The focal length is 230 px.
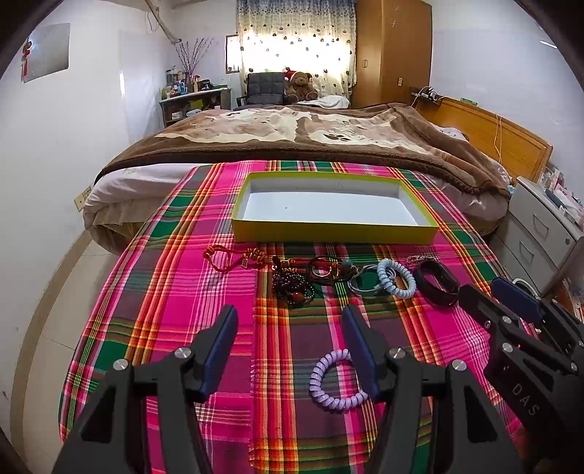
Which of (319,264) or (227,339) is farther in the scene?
(319,264)

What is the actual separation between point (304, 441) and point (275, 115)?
1.513 m

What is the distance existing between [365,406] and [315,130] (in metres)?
1.135

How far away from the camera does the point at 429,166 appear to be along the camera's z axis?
588 mm

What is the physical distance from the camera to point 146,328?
0.589 ft

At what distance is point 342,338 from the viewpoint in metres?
0.185

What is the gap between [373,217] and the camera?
32.4 cm

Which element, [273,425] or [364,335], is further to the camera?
[273,425]

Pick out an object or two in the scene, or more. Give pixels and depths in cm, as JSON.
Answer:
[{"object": "bed", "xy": [292, 134], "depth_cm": 87.8}, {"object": "teddy bear", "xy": [299, 85], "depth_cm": 202.7}, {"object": "dark chair", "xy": [264, 87], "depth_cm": 200.8}]

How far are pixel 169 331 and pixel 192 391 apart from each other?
0.149m

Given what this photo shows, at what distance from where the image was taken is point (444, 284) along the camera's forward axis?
0.226 meters

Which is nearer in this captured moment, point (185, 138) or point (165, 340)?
point (165, 340)

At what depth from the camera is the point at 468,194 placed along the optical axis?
1.995 ft

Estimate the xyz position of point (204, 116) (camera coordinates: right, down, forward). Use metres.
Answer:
(-0.571, -0.916, 1.249)

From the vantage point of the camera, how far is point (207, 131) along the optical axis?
0.845 m

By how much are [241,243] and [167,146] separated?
25.03 inches

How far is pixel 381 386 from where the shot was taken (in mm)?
64

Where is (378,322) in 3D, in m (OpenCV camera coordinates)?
(0.087, 0.069, 0.196)
